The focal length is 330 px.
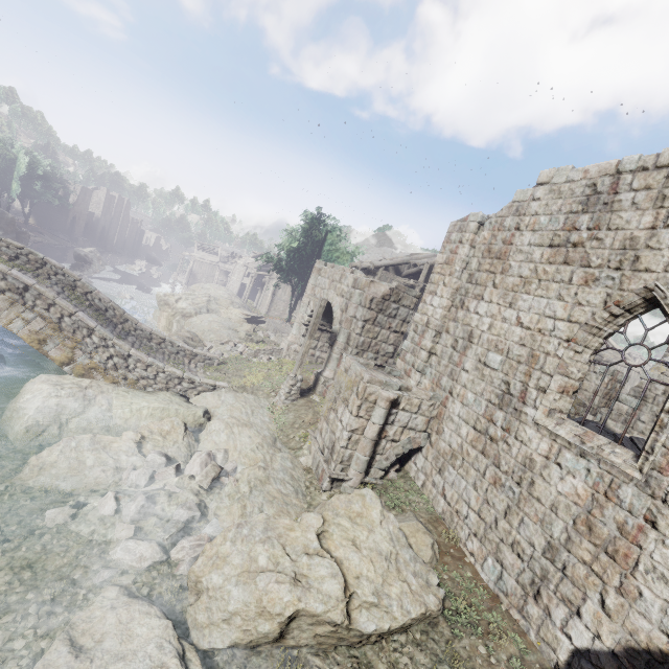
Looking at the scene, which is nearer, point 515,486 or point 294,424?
point 515,486

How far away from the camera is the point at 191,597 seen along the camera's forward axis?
6.15m

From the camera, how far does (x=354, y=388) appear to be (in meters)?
9.74

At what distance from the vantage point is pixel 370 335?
15312 millimetres

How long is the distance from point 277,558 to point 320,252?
1344 inches

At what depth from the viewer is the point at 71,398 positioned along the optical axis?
36.9 ft

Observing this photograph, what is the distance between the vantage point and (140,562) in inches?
274

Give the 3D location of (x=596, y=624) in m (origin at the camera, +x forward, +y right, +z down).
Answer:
(5.61, 4.39, 4.87)

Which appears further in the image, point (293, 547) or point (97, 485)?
point (97, 485)

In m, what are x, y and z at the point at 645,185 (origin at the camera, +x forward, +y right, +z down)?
(6.78, 6.30, -3.02)

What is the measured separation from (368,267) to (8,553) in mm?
26740

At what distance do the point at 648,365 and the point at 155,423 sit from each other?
7757cm

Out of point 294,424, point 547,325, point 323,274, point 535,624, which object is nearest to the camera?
point 535,624

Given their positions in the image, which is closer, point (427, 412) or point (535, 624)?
point (535, 624)

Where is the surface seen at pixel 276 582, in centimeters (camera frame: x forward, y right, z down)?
(544, -94, 404)

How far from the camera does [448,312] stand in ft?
35.5

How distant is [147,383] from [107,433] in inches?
105

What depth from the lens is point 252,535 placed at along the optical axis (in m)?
6.09

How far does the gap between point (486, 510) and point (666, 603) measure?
3203 mm

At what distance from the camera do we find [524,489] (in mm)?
7289

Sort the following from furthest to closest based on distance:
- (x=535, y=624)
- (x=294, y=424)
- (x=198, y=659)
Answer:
(x=294, y=424) → (x=535, y=624) → (x=198, y=659)

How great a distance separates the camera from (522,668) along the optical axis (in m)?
5.91

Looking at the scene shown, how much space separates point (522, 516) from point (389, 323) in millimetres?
9610
